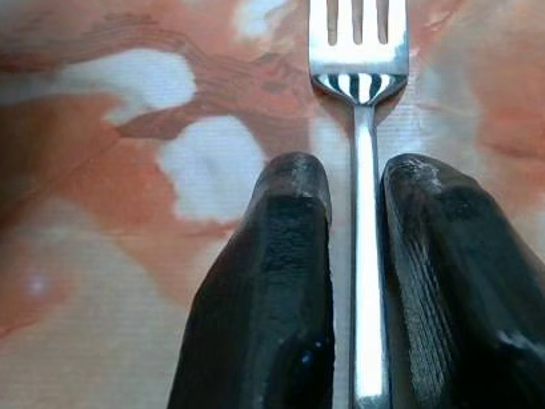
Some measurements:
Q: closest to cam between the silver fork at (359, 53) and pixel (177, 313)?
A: pixel (177, 313)
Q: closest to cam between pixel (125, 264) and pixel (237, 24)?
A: pixel (125, 264)
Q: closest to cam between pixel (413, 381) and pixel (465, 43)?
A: pixel (413, 381)
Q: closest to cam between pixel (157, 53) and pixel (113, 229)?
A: pixel (113, 229)
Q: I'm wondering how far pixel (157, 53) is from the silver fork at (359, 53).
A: roughly 5.1 cm
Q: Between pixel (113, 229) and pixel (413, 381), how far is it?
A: roughly 6.4 cm
